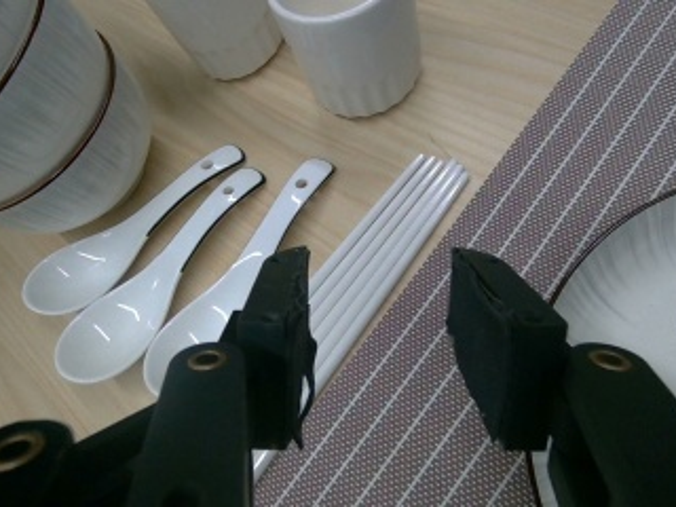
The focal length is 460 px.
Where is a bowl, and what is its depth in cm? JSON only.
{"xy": [91, 182], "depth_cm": 21.8}
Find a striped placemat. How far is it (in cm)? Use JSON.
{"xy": [662, 115], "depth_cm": 20.4}
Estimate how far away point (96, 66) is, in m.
0.205
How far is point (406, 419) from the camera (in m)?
0.185
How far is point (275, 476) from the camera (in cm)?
19.1
